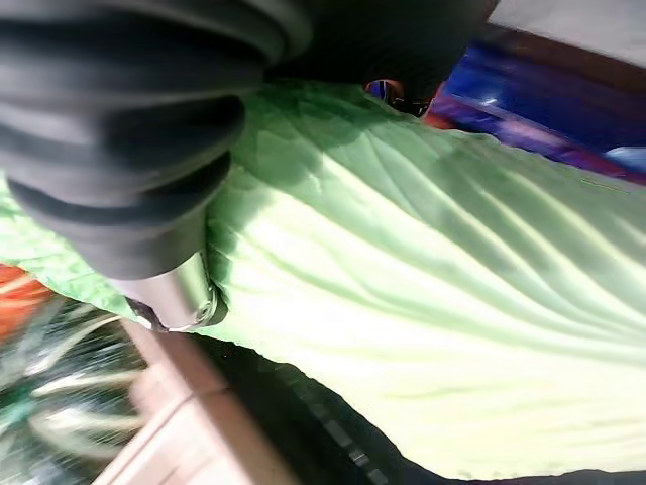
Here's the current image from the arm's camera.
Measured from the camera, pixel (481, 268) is 0.07 meters away.
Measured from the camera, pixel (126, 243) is 0.07 meters away.
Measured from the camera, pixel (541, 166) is 0.07 meters away.
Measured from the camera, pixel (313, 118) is 0.08 meters away.
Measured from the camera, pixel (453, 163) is 0.07 meters away.
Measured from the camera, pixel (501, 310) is 0.07 meters away.
